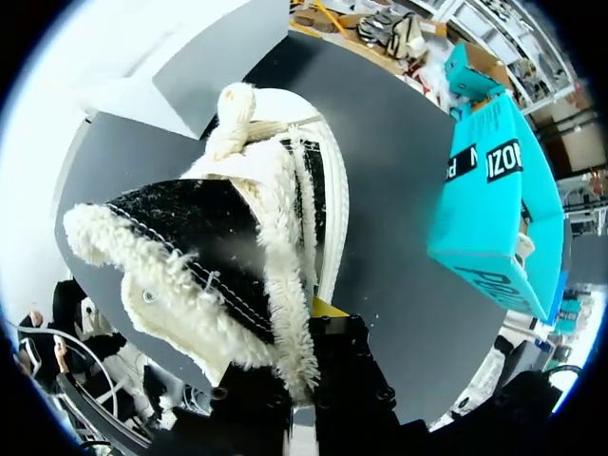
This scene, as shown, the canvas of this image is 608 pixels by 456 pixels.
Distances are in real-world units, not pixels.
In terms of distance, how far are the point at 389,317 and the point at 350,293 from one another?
0.264 feet

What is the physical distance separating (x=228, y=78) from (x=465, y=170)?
0.380 meters

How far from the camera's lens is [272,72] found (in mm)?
261

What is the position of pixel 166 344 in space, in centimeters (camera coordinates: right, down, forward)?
(-21.7, 18.9, 22.0)

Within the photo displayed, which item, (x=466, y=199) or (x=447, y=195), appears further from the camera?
(x=447, y=195)

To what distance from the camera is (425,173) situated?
27.3 centimetres

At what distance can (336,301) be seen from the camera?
0.817 ft

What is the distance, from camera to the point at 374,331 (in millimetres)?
251

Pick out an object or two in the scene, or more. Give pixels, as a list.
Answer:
- fleece collar (276, 286)

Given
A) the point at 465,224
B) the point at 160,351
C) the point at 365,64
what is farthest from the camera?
the point at 365,64

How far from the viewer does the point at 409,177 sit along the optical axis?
0.270 meters

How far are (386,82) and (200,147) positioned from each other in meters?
0.340

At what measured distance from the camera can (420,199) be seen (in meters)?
0.269

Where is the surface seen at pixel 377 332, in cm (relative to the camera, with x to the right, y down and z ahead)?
(10.9, 15.9, 25.1)

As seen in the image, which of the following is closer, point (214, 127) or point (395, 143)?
point (214, 127)

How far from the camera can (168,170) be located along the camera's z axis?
0.781 ft

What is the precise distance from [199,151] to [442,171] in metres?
0.388

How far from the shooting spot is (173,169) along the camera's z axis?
0.239m
